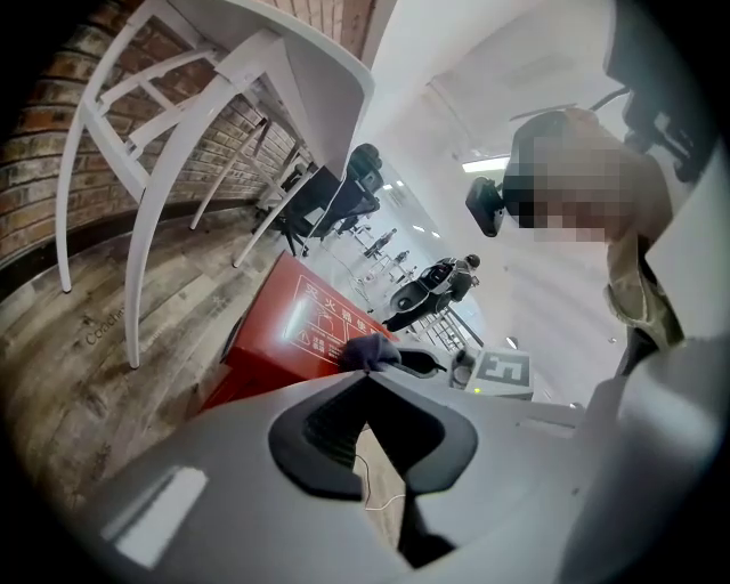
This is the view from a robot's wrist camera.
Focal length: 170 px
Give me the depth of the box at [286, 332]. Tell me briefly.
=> That's 0.17 m.
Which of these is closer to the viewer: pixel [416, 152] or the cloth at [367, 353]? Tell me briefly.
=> Looks like the cloth at [367, 353].
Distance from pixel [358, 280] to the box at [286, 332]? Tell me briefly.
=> That's roughly 2.98 m.
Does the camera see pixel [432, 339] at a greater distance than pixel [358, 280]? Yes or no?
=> Yes
